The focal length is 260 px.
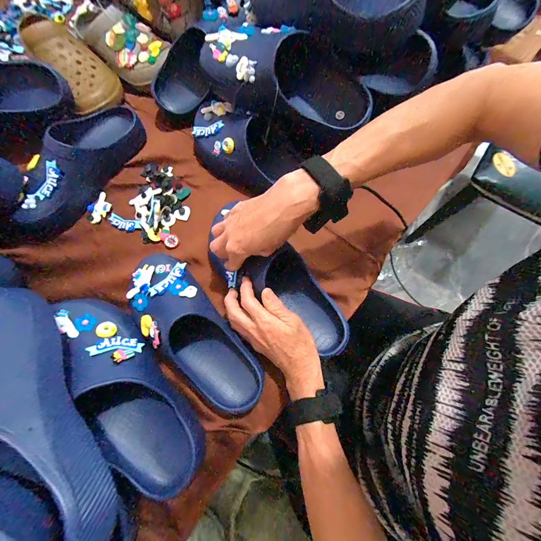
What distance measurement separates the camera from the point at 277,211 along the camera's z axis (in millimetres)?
273

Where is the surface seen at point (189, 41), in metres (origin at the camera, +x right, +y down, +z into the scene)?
(-0.137, -0.387, 0.434)

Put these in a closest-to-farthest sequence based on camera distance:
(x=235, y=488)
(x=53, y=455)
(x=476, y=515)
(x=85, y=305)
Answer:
(x=476, y=515) → (x=53, y=455) → (x=85, y=305) → (x=235, y=488)

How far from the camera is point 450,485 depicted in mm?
174

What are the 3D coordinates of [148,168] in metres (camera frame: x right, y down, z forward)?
(-0.234, -0.195, 0.489)

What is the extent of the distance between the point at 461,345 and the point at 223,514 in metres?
0.815

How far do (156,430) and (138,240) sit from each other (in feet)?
0.988

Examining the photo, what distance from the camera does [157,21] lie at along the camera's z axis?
514 mm

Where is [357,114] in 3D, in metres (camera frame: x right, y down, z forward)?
(0.132, -0.237, 0.390)

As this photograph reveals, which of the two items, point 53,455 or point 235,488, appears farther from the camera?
point 235,488

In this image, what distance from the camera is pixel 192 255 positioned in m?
0.443

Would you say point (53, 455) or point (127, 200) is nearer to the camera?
point (53, 455)

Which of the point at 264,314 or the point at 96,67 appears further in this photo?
the point at 96,67

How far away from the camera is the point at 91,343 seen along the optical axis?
33.4cm

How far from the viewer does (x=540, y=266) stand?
0.194 metres

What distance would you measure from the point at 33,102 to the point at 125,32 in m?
0.221

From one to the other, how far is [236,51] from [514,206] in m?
0.776

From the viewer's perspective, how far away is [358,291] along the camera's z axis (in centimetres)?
42.4

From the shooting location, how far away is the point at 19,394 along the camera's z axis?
24.1cm

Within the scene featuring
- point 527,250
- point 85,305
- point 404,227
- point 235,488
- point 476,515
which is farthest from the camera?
point 527,250

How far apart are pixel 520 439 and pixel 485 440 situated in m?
0.020

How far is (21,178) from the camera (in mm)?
417

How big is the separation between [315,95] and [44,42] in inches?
20.38
